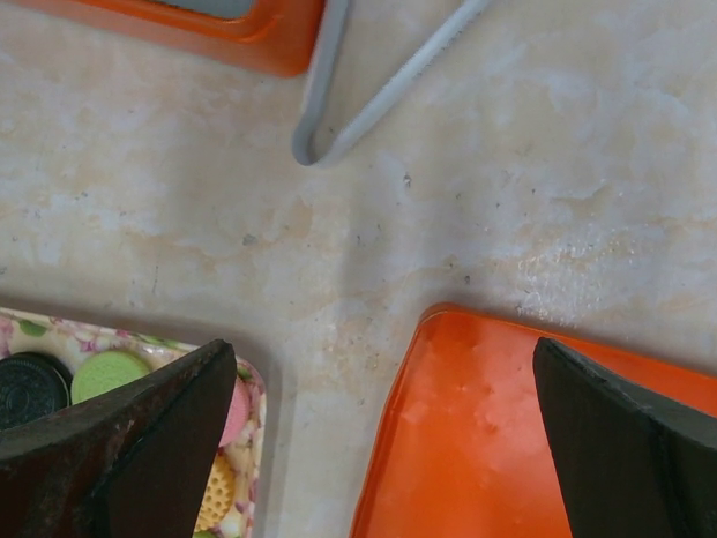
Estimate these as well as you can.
Query: Compared with the spot now at the image centre, does the orange cookie at pixel (218, 495) slip out of the picture earlier or later when the camera turns right?
Result: earlier
Query: When adding a border on one side to centre the orange cookie at pixel (218, 495), which side gets the border, right or left?
Result: left
